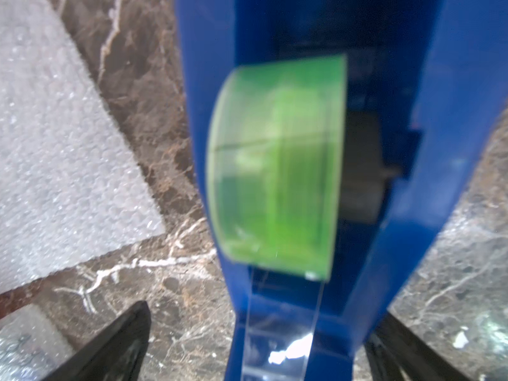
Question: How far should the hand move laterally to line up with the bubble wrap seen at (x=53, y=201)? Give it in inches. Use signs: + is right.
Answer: -6.5

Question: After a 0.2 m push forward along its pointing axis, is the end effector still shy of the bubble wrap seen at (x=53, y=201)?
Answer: nope

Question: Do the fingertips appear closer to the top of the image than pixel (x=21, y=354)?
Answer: yep

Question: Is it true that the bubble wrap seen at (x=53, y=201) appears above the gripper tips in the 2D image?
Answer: yep

